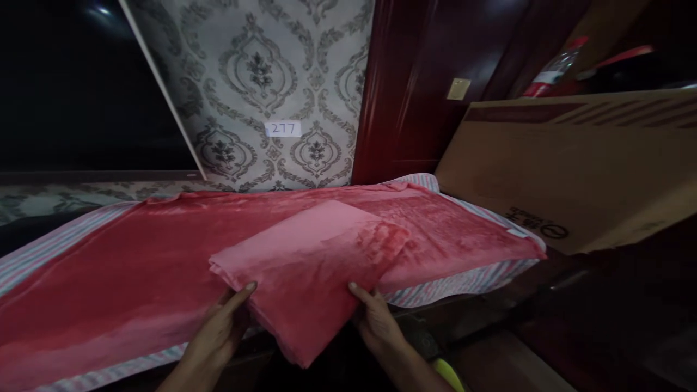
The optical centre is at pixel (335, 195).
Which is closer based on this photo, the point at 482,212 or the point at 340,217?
the point at 340,217

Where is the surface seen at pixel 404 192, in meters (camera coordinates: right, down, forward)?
(0.327, -0.021, 0.827)

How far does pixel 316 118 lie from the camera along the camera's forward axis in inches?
26.17

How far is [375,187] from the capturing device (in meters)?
0.842

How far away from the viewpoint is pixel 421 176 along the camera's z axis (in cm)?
98.2

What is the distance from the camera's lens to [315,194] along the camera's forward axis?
758mm

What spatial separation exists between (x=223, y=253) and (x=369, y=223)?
35.9 centimetres

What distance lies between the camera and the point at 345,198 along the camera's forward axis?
74.9 cm

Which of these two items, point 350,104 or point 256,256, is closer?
point 256,256

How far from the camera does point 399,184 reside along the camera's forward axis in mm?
877

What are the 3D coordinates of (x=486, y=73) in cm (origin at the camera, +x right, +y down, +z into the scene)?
(59.7, -63.8, 69.8)

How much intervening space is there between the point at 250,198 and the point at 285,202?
6.02 inches

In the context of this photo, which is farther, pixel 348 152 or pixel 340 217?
pixel 348 152

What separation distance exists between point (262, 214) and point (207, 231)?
0.161 metres

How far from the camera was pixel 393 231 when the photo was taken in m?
0.462

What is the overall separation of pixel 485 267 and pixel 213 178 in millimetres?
1132

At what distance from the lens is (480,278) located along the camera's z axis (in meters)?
0.660

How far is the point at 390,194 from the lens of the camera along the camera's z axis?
2.638ft

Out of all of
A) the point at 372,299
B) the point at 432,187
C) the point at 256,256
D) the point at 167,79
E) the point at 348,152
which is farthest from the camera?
the point at 432,187

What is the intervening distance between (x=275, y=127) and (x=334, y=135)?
0.231 m

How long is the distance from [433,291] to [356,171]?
680 mm

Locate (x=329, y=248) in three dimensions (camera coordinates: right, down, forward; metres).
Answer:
(-0.015, 0.154, 0.390)

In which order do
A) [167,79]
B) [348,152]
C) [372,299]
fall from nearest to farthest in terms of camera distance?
[372,299] → [167,79] → [348,152]
